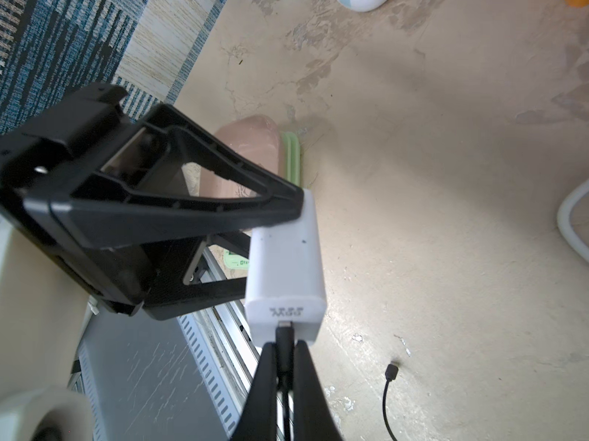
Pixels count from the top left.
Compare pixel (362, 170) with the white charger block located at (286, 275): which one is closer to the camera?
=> white charger block located at (286, 275)
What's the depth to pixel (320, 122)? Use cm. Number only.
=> 35.3
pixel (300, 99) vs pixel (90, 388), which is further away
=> pixel (90, 388)
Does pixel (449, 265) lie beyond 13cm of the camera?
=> yep
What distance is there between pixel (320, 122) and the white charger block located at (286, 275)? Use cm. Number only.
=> 30.7
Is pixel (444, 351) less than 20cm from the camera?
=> nope
